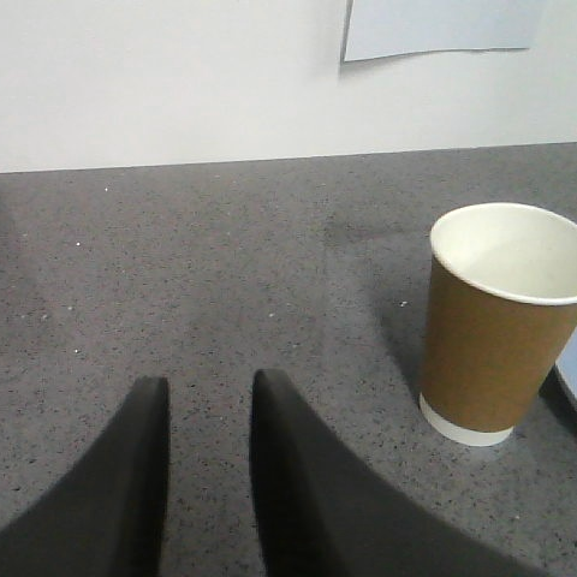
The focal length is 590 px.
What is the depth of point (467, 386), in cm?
34.2
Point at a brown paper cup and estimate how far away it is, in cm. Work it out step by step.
Position in the image: (517, 273)
Opposite edges: (505, 438), (521, 205)
Apparent span = √((521 - 505)² + (438 - 205)²) = 234 px
Real span ≈ 14.3 cm
Distance = focal length × real span / apparent span = 590 × 14.3 / 234 = 36.1 cm
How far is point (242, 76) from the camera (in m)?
0.642
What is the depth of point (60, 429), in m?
0.394
